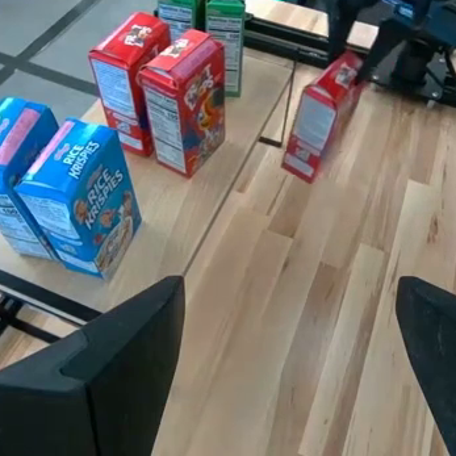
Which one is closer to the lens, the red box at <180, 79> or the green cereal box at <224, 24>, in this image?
the red box

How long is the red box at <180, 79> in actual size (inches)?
5.1 in

